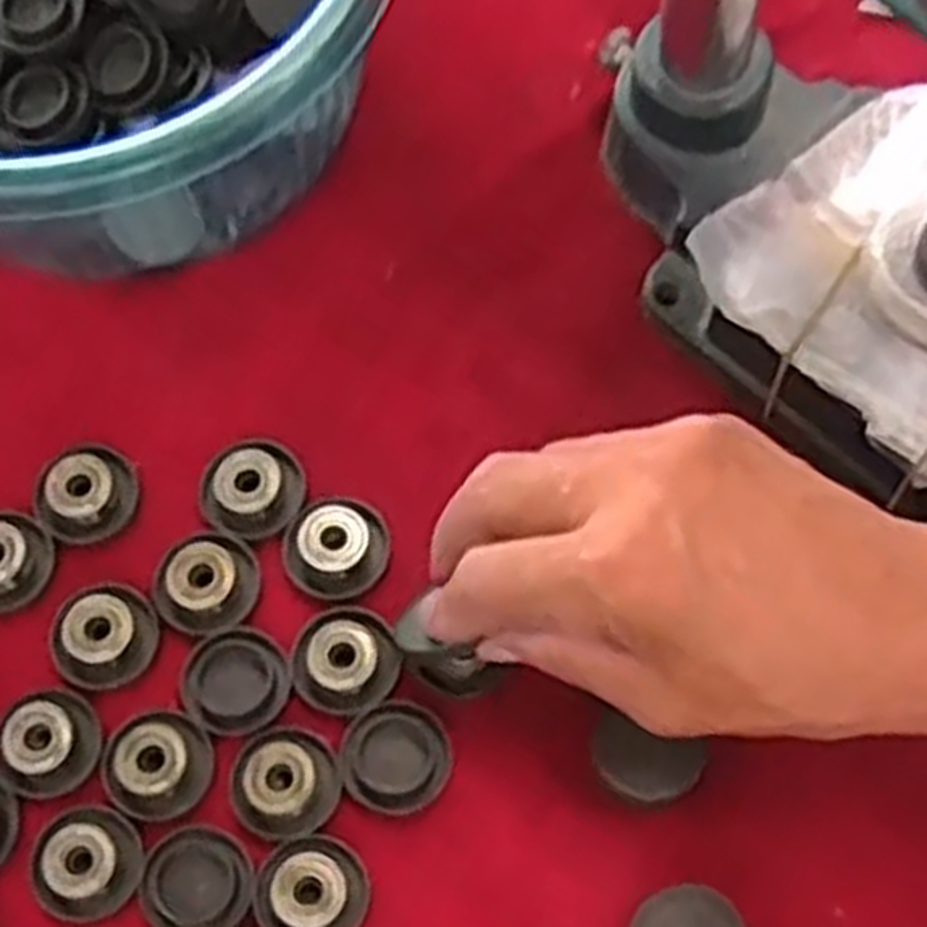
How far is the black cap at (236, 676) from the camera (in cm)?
39.4
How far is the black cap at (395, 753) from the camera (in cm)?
38.4
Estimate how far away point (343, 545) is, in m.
0.396
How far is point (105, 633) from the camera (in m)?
0.394
